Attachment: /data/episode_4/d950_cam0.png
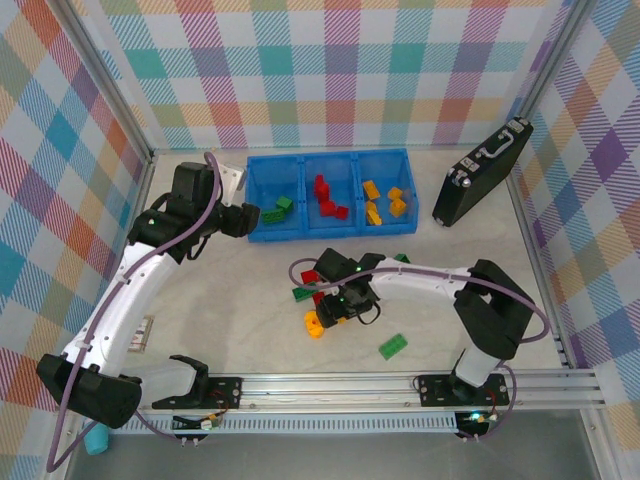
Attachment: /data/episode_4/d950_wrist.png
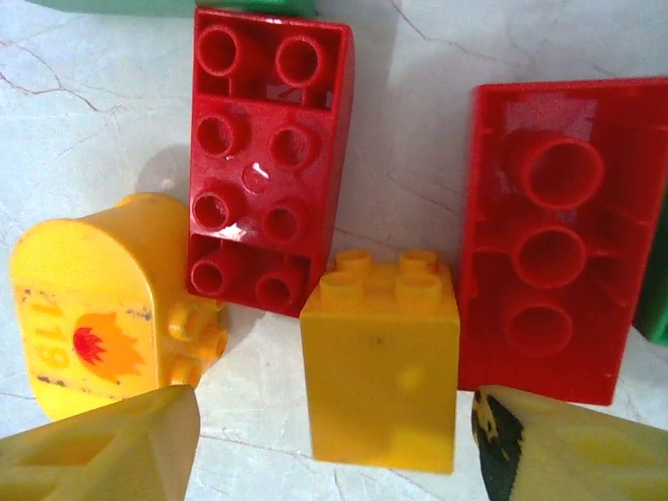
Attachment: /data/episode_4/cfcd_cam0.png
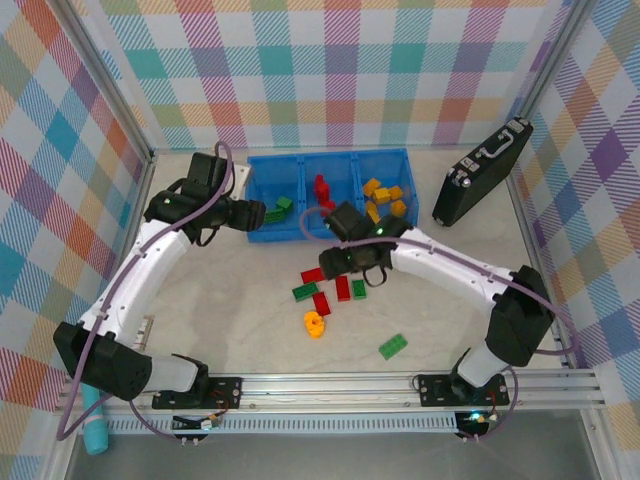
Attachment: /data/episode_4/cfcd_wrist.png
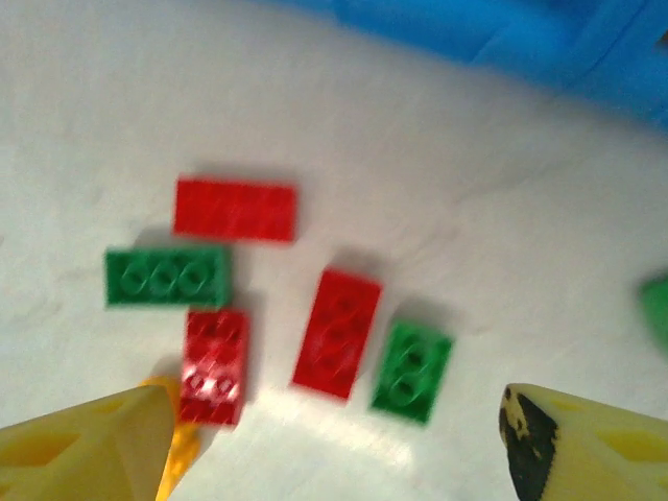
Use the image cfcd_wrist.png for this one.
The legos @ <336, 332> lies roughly 4.6 inches from the fingertips.
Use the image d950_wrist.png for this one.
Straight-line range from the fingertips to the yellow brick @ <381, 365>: 0.7 inches.
